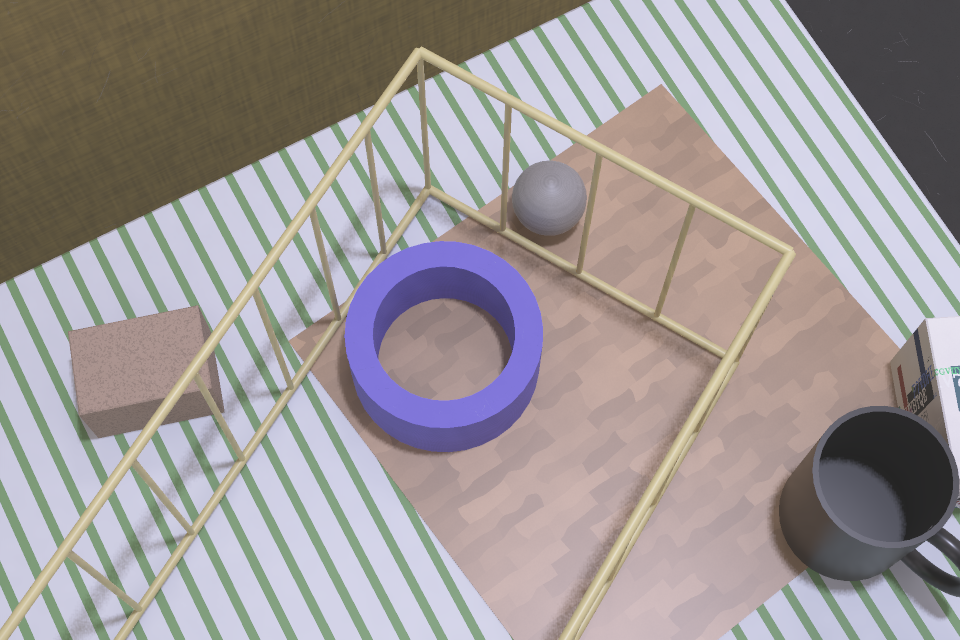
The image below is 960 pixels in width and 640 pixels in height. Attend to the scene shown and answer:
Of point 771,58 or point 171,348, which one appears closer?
point 171,348

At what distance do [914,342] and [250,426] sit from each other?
0.363 metres

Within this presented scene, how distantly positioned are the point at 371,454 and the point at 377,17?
411mm

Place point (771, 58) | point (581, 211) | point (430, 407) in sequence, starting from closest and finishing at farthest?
point (430, 407), point (581, 211), point (771, 58)

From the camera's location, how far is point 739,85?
2.991ft

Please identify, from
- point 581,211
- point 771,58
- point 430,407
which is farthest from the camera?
point 771,58

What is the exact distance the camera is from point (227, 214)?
0.881 meters

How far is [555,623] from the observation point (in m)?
0.799

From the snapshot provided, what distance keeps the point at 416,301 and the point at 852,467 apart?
10.18 inches

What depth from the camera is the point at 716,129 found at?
35.49 inches

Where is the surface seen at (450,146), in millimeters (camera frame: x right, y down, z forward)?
(-18, -103, 897)

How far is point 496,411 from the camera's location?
2.588ft

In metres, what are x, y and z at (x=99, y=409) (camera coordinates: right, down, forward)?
(-0.200, 0.047, 0.792)

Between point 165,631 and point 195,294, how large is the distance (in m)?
0.191

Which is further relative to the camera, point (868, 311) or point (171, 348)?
point (868, 311)

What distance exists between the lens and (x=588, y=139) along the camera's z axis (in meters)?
0.716

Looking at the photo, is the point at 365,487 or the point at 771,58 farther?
the point at 771,58

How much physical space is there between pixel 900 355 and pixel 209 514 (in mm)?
387

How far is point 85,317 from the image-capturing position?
2.816ft

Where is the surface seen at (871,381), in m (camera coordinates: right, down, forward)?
(0.220, 0.035, 0.846)

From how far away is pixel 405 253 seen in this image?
82.0cm

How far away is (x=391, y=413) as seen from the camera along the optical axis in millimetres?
788

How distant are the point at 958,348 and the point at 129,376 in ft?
1.420
